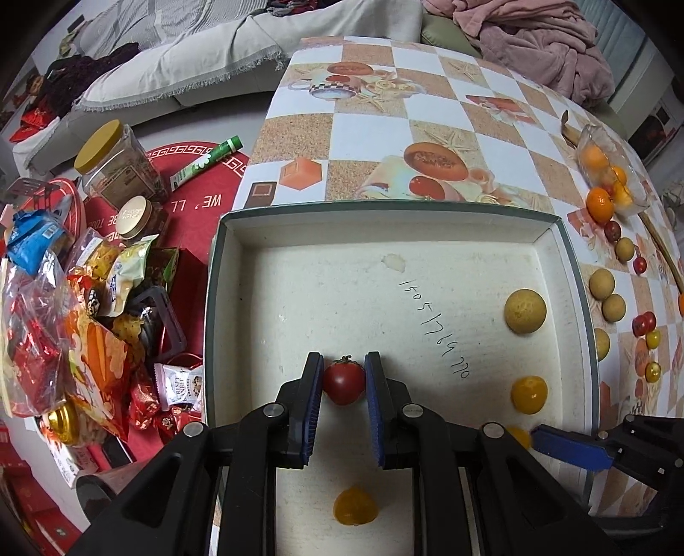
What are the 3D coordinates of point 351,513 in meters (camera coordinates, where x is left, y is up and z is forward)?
(-0.003, -0.101, 0.089)

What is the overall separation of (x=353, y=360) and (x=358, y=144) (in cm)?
15.6

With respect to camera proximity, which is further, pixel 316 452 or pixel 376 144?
pixel 376 144

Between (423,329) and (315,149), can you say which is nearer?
(423,329)

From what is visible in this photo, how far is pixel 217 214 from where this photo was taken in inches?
14.89

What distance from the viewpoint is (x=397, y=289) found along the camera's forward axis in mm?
141

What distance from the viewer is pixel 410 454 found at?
0.216 feet

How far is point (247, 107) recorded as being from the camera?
37.37 inches

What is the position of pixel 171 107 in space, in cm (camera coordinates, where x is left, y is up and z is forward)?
(79.6, 85.0, 78.9)

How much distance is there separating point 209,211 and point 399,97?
0.333 metres

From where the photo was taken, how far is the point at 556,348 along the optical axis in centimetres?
13.3

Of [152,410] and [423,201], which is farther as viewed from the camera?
[152,410]

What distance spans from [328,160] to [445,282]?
0.117m

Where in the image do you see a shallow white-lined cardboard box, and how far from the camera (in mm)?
(552, 233), 134 mm

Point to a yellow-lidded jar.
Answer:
[116, 167]

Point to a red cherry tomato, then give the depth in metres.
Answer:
[344,382], 0.110 metres

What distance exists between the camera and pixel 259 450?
0.199ft

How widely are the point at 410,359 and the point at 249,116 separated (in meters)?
1.240

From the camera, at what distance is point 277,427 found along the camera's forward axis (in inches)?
2.92

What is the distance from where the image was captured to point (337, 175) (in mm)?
169
